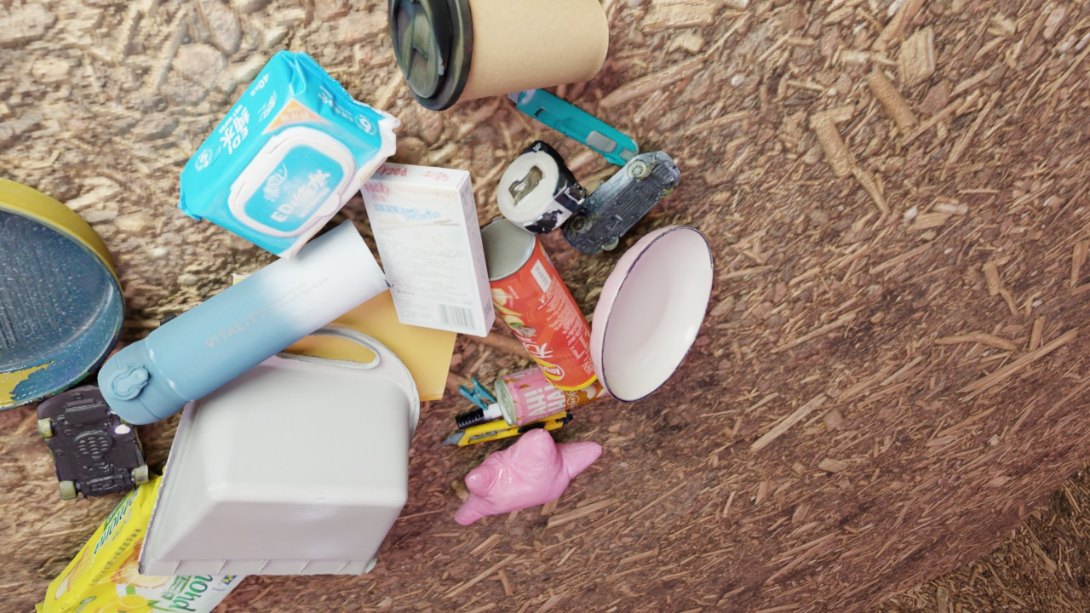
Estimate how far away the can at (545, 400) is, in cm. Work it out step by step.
Endpoints: (501, 415), (600, 384)
True span ≈ 11.5 cm
Span in pixels = sqrt((600 - 501)^2 + (415 - 384)^2) = 104 px
Focal length ≈ 780 px
Distance = focal length * true span / span in pixels = 780 * 11.5 / 104 = 86.2 cm
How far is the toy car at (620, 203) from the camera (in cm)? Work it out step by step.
Endpoints: (573, 247), (667, 154)
True span ≈ 12.1 cm
Span in pixels = sqrt((667 - 573)^2 + (247 - 154)^2) = 132 px
Distance = focal length * true span / span in pixels = 780 * 12.1 / 132 = 71.5 cm
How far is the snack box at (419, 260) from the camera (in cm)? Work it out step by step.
Endpoints: (411, 164), (442, 329)
True span ≈ 13.6 cm
Span in pixels = sqrt((442 - 411)^2 + (329 - 164)^2) = 168 px
Distance = focal length * true span / span in pixels = 780 * 13.6 / 168 = 63.1 cm
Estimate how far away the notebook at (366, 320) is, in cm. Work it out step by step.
Endpoints: (293, 345), (442, 398)
True span ≈ 14.3 cm
Span in pixels = sqrt((442 - 293)^2 + (398 - 345)^2) = 158 px
Distance = focal length * true span / span in pixels = 780 * 14.3 / 158 = 70.6 cm
